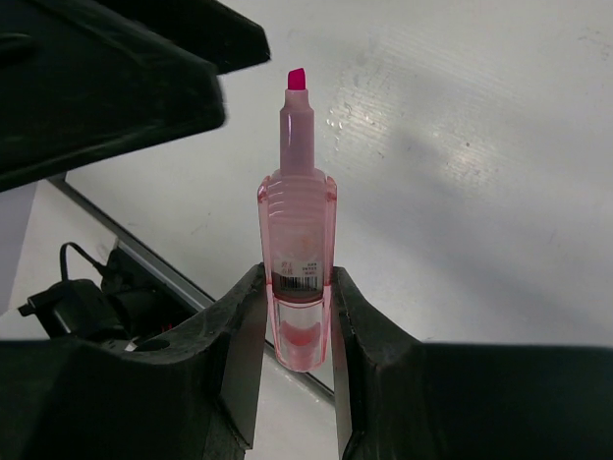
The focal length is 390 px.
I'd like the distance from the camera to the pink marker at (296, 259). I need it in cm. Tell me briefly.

The depth is 13.4 centimeters.

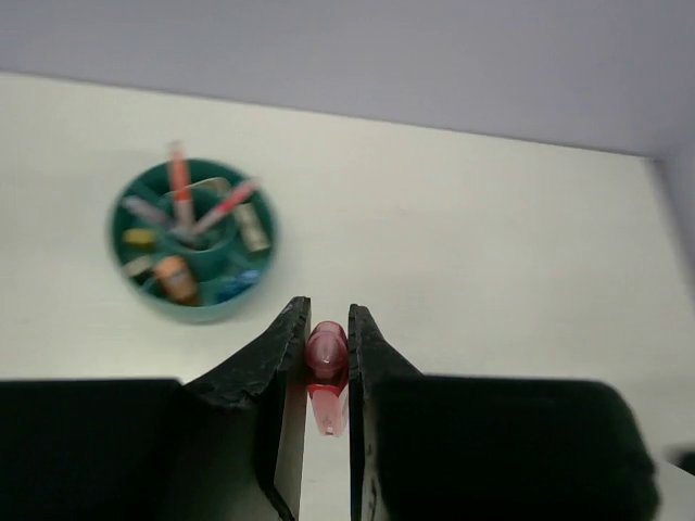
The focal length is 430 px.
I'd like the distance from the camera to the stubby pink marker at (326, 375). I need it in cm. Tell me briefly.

The depth is 11.8 centimeters.

